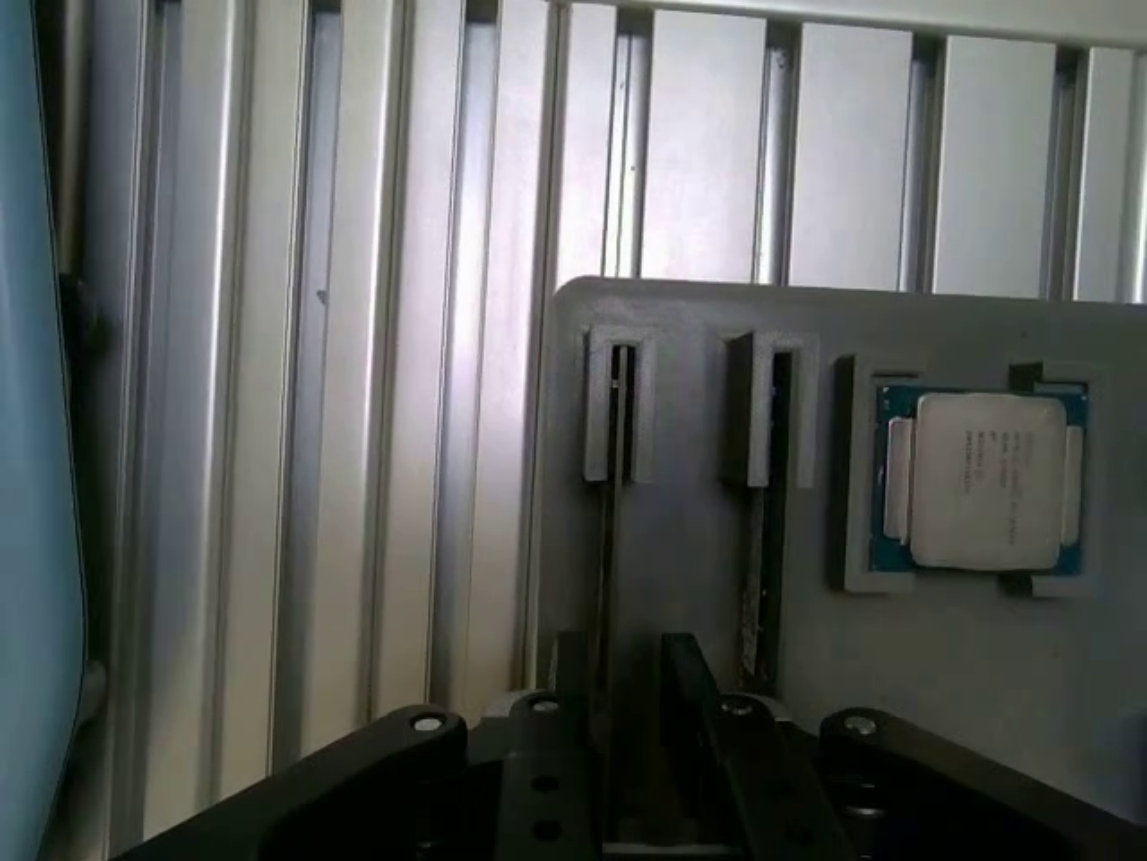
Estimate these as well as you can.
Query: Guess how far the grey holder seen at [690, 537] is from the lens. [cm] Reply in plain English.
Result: The distance between the lens and the grey holder seen at [690, 537] is 17.8 cm.
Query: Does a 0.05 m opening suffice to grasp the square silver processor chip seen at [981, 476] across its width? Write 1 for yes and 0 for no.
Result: 1
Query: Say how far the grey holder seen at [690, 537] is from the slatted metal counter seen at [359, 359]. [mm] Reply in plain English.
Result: A straight line from the grey holder seen at [690, 537] to the slatted metal counter seen at [359, 359] would be 97 mm long.
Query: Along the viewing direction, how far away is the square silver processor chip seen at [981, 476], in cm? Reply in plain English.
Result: Relative to the camera, the square silver processor chip seen at [981, 476] sits at a depth of 16.7 cm.
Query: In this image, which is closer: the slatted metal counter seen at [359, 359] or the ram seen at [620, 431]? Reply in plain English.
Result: For the slatted metal counter seen at [359, 359] versus the ram seen at [620, 431], closer to the camera is the ram.
